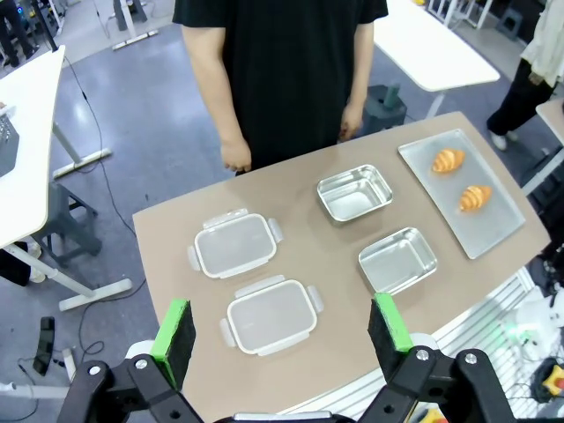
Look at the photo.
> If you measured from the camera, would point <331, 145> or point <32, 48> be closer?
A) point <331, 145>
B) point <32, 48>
A) point <331, 145>
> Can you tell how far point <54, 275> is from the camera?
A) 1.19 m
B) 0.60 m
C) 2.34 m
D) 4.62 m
A) 1.19 m
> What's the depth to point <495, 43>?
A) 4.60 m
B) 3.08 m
B) 3.08 m
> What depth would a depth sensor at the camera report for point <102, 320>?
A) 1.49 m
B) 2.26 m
A) 1.49 m
